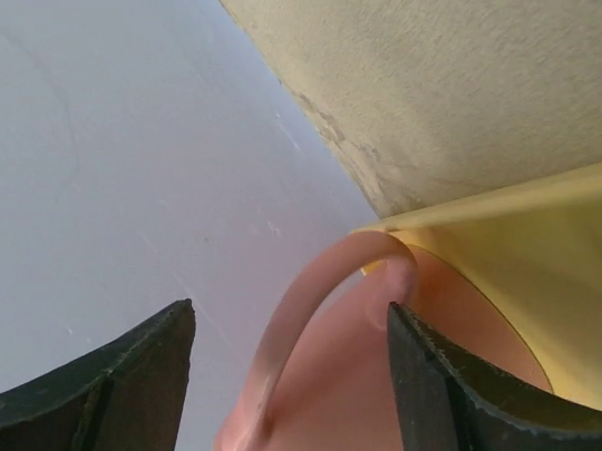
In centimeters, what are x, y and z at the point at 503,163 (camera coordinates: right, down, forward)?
(4.3, -1.3, 10.0)

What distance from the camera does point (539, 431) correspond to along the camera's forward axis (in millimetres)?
50

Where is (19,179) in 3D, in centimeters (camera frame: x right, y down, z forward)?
(-13.0, -2.1, 22.4)

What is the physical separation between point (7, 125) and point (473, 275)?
0.213m

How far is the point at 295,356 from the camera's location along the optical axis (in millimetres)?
149

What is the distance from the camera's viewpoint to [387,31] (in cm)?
10.7

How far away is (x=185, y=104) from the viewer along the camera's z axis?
235mm

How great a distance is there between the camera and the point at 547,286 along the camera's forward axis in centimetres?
11.3

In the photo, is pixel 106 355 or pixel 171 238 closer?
pixel 106 355

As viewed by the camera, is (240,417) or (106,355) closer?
(106,355)

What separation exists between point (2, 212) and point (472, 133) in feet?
0.695

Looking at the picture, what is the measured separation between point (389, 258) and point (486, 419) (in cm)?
7.8

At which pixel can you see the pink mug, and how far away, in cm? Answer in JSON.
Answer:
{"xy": [328, 408], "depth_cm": 14.1}

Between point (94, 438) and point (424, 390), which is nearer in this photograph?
point (94, 438)

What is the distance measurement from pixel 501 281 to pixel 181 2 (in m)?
0.195

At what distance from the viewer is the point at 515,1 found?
2.81 inches

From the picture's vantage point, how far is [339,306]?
0.513 ft

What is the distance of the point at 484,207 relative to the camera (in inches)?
4.51
